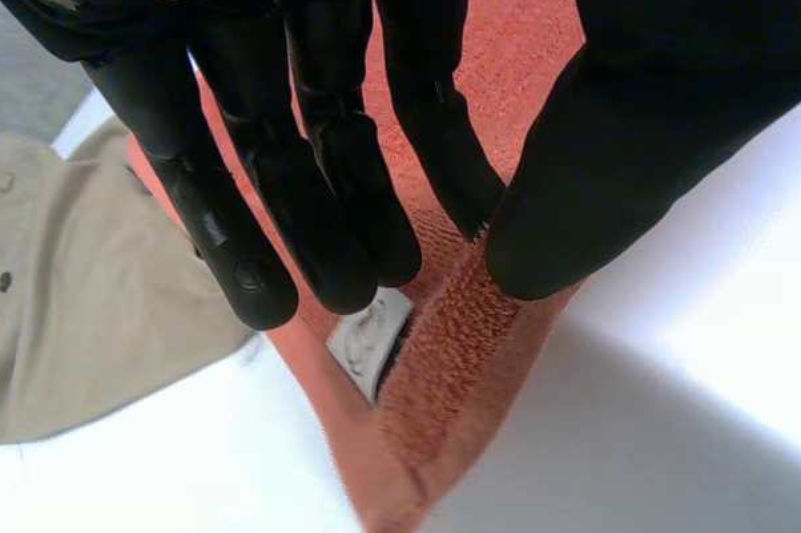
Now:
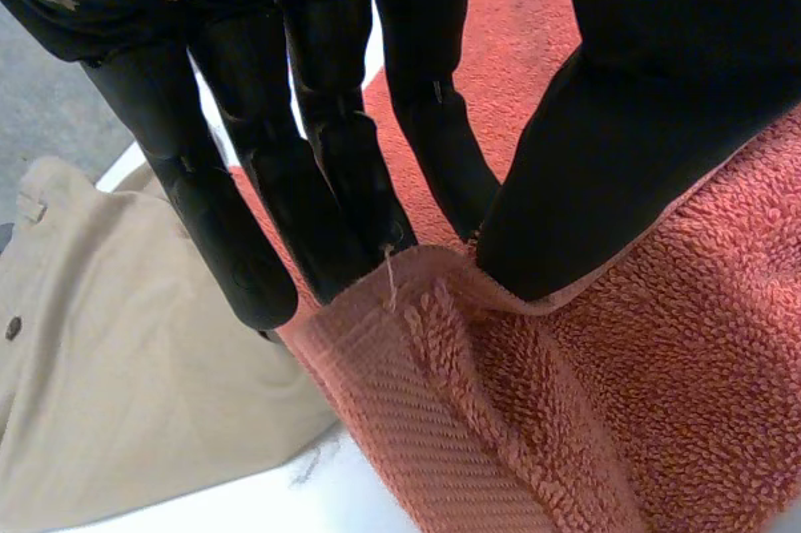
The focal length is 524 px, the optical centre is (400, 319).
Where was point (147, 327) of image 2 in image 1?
[121, 268]
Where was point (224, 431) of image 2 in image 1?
[190, 335]
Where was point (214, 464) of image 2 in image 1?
[186, 359]
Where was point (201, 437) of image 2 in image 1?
[174, 342]
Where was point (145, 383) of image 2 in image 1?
[126, 309]
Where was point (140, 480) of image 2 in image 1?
[131, 379]
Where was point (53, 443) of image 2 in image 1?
[57, 364]
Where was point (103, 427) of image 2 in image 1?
[96, 346]
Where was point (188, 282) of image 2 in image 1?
[150, 230]
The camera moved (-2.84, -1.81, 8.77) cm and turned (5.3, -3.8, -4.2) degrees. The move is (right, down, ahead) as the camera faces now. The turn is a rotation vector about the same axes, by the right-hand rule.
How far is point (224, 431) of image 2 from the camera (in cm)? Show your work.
Same point in image 1: (190, 335)
Lens distortion: small
Corrected for the turn = (190, 335) rotated by (-5.3, 3.8, 4.2) degrees = (226, 369)
Disparity in y = 369 - 431 = -62 px
Pixels from centre = 369 - 319 = 50 px
Depth = (focal length * move down - pixels from centre * move ahead) / disparity = (524 * (-1.81) - 50 * 8.77) / (-62) = (-948.44 - 438.5) / (-62) = -1386.94 / (-62) = 22.4 cm
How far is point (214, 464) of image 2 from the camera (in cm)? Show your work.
Same point in image 1: (186, 359)
Lens distortion: small
Corrected for the turn = (186, 359) rotated by (-5.3, 3.8, 4.2) degrees = (220, 392)
Disparity in y = 392 - 464 = -72 px
Pixels from centre = 392 - 319 = 73 px
Depth = (focal length * move down - pixels from centre * move ahead) / disparity = (524 * (-1.81) - 73 * 8.77) / (-72) = (-948.44 - 640.21) / (-72) = -1588.65 / (-72) = 22.1 cm
